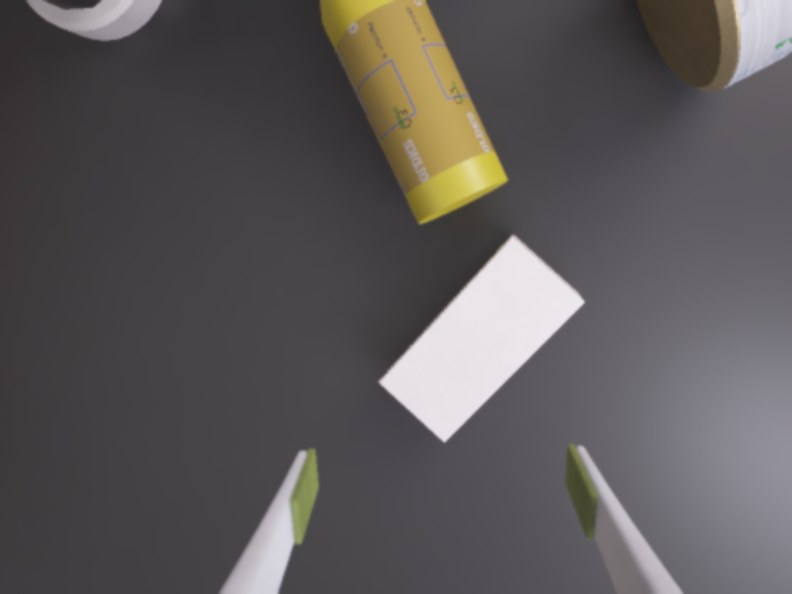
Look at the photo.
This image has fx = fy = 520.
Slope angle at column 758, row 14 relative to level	37 degrees
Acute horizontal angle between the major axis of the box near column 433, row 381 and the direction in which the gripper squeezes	48 degrees
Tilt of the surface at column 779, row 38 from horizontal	60 degrees
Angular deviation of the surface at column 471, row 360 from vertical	90 degrees
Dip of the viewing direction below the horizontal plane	74 degrees
